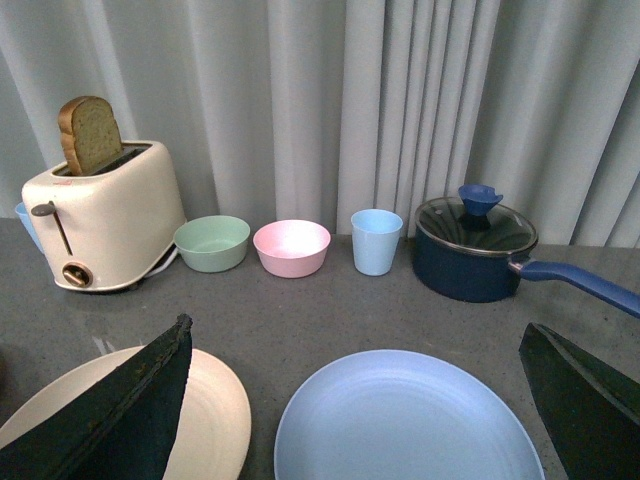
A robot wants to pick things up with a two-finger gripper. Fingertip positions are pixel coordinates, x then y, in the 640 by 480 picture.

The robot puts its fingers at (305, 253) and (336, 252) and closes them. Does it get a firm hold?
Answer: Yes

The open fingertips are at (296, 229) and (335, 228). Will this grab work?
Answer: No

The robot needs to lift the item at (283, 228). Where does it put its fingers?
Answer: [[299, 252], [341, 250]]

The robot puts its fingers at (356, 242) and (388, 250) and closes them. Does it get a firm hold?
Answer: No

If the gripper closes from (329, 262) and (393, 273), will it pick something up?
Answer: No

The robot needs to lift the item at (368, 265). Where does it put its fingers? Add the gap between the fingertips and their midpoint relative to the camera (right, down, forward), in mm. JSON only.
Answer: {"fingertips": [[343, 244], [403, 252]], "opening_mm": 88, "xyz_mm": [77, 5, 581]}

